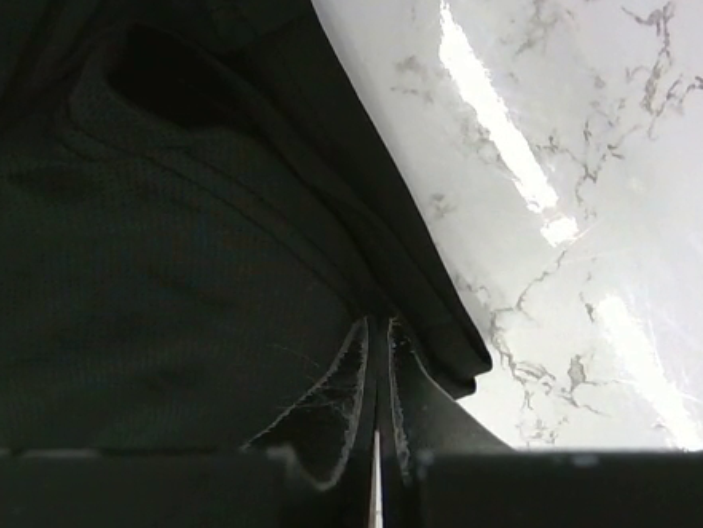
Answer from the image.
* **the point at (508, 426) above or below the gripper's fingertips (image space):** Below
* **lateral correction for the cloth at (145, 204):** Left
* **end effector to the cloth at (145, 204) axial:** 2 centimetres
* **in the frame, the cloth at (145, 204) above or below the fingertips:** Above
